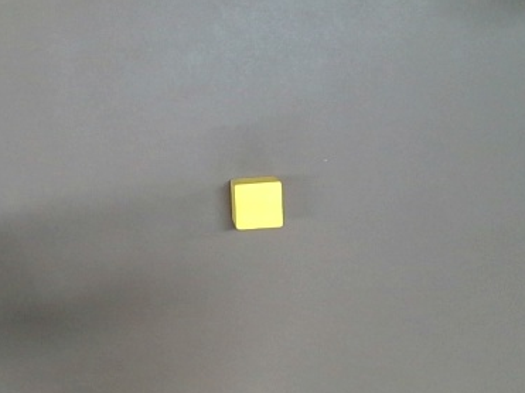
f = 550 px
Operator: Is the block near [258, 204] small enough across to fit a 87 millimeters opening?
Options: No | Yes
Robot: Yes
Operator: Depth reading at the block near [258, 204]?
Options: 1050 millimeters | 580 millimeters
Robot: 580 millimeters
